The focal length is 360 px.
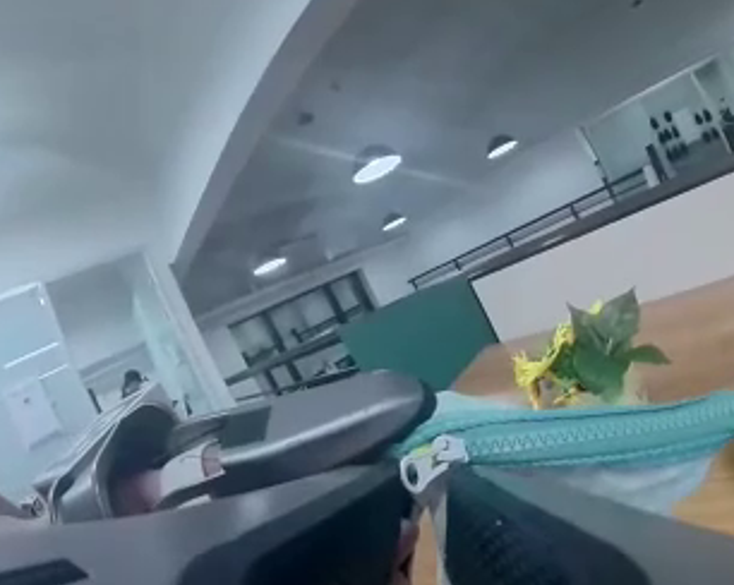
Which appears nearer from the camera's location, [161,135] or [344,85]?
[161,135]

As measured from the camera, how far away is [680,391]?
37.4cm

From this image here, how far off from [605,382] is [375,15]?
136.29 inches

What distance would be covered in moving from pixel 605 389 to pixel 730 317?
0.331 metres

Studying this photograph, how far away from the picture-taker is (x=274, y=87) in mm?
1612

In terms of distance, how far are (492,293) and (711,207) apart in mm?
582

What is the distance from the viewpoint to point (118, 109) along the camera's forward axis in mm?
2315

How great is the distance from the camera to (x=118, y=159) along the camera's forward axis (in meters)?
2.734

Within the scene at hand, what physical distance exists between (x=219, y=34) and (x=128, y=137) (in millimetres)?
1469

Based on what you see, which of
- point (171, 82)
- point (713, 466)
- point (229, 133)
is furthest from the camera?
point (171, 82)

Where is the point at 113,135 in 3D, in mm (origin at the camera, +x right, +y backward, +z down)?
(-2022, -2498, -1204)

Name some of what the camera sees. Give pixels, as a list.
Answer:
- zipper (615, 430)

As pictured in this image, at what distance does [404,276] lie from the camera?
17.339 ft

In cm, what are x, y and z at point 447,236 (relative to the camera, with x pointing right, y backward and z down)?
(117.1, -518.3, -83.4)

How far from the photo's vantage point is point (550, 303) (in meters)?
0.854

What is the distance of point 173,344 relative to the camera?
10.189 feet

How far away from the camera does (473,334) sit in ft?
3.502

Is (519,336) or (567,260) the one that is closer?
(567,260)
